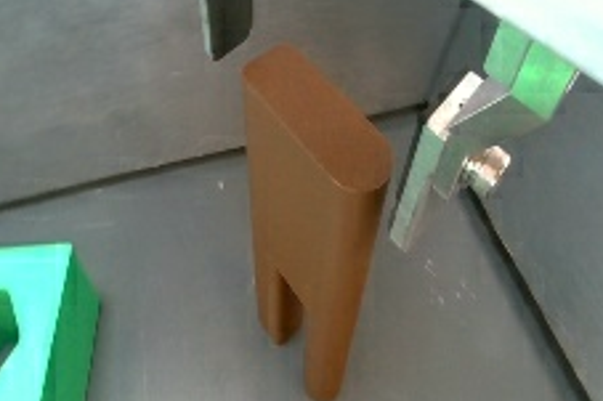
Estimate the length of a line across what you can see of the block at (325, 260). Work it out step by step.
Actual span ≈ 14.7 cm
Edge pixels: (314, 68), (334, 396)
Apparent span = sqrt((334 - 314)^2 + (396 - 68)^2) = 329 px
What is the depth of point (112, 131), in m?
0.316
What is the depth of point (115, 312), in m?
0.274
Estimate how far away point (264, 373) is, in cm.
25.6
